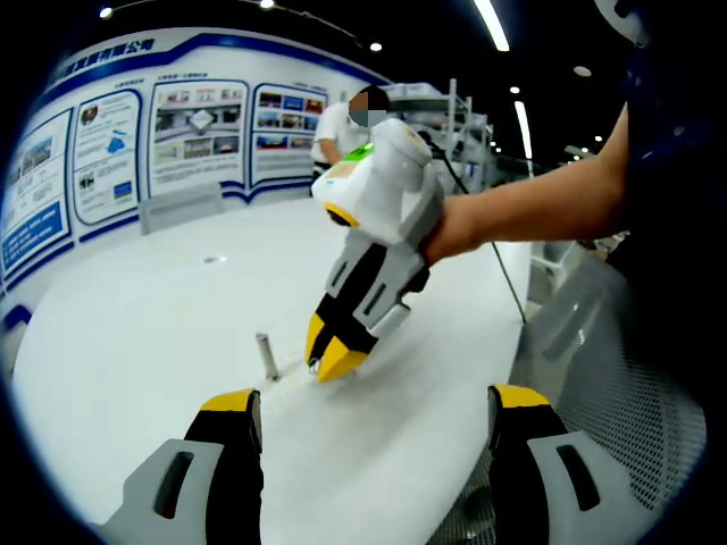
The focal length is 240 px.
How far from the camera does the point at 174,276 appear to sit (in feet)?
1.283

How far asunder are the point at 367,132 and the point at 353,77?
1929 mm

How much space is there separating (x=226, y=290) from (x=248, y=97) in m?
2.332

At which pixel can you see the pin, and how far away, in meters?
[266, 358], 0.206 meters

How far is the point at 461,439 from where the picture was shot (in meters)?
0.171

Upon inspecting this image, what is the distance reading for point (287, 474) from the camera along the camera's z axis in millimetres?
135

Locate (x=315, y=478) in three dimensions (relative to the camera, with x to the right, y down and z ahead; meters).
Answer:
(-0.041, 0.154, 0.135)

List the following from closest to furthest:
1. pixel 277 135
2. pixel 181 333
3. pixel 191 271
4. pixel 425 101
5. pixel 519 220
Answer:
pixel 519 220 → pixel 181 333 → pixel 191 271 → pixel 425 101 → pixel 277 135

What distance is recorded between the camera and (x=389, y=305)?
16.6 centimetres

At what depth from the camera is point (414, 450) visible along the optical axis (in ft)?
0.540

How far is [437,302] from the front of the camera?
384 mm

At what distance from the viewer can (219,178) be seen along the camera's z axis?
179.4 centimetres

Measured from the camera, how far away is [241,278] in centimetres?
40.8

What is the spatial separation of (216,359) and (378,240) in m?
0.229

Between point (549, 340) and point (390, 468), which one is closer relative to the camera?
point (390, 468)

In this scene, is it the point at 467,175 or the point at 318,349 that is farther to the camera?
the point at 467,175

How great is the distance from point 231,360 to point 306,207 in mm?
942

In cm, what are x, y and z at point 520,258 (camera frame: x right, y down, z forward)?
(47.8, -6.6, 64.9)
